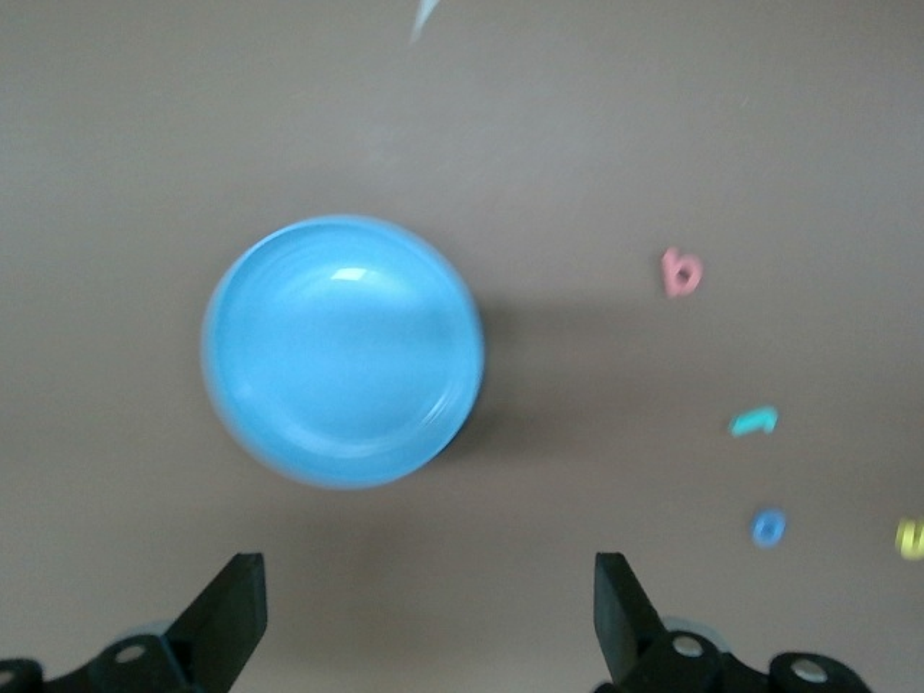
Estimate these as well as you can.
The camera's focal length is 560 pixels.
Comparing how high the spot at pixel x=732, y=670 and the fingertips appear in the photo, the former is lower.
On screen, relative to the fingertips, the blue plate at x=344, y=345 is higher.
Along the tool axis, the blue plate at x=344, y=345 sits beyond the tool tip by 10 inches.
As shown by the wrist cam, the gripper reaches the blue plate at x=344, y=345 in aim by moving up.
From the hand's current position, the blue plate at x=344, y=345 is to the left.
